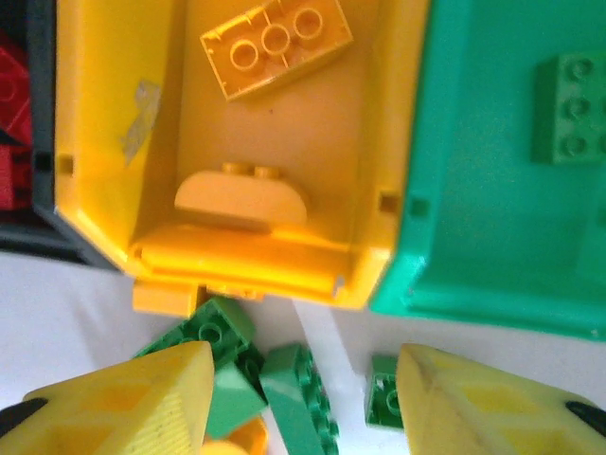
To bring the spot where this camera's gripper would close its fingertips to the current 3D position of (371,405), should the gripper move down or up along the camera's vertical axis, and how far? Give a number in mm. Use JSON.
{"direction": "down", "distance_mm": 61}

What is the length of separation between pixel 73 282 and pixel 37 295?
0.028 metres

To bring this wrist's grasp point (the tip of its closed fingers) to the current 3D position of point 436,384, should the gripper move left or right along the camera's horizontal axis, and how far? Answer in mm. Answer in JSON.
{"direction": "right", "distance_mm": 24}

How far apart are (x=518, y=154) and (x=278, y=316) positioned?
15.5 cm

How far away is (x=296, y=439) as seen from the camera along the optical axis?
0.195m

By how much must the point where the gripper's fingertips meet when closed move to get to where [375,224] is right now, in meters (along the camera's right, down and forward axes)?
(0.023, -0.035, 0.031)

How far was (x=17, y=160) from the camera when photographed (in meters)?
0.187

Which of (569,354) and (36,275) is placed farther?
(36,275)

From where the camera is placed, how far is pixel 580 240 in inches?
7.50

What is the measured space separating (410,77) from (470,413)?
0.095m

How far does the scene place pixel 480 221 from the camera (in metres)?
0.194

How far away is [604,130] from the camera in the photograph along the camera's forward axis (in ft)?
0.534

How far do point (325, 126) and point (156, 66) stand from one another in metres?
0.084

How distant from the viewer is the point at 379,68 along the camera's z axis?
127 mm

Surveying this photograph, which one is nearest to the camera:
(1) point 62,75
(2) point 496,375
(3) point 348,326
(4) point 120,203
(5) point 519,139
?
(2) point 496,375

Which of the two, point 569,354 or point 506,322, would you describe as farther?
point 569,354

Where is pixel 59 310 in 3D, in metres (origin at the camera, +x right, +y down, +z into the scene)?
(-0.153, 0.052, 0.233)

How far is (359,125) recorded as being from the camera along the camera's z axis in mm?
190

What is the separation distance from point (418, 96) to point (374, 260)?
5.6cm

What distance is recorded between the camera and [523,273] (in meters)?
0.188

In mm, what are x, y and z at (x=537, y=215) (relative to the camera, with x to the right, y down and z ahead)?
(122, -6, 191)

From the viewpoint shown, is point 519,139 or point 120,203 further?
point 519,139

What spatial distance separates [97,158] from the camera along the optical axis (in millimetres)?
138

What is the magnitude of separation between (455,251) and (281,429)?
5.21 inches

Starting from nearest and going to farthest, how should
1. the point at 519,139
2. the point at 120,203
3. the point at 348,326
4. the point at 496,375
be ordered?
the point at 496,375
the point at 120,203
the point at 519,139
the point at 348,326

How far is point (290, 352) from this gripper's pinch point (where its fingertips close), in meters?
0.121

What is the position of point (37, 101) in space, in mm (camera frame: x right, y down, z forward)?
(-92, -44, 129)
